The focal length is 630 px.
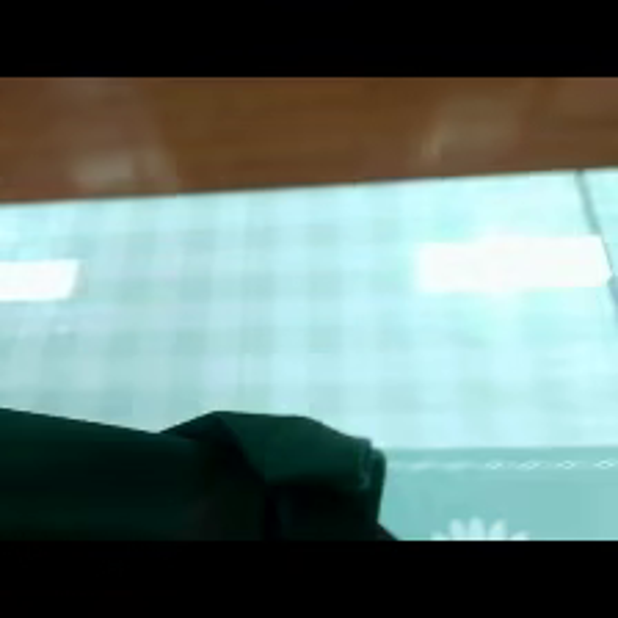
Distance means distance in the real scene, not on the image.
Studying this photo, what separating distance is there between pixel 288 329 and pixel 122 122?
13.62 inches

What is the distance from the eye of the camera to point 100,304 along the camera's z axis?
769 millimetres

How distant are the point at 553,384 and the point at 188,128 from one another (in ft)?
1.727

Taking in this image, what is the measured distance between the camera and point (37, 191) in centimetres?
86.2

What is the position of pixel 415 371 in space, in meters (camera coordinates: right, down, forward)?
(0.157, 0.030, 0.676)

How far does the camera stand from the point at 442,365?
677 mm

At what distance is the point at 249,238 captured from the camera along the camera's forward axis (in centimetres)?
79.2

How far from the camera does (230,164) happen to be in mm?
825

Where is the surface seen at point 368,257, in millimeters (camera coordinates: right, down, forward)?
(120, -103, 758)

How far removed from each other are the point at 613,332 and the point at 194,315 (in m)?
0.460

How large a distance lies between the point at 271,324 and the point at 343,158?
0.248m

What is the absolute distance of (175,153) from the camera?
2.700 feet

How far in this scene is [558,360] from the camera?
2.183ft

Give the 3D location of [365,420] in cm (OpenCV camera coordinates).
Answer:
(10.1, 8.0, 65.6)

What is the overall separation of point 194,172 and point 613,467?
59.6cm

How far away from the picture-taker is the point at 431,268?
2.425ft

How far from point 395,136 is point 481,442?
0.394 metres

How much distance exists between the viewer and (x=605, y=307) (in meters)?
0.688
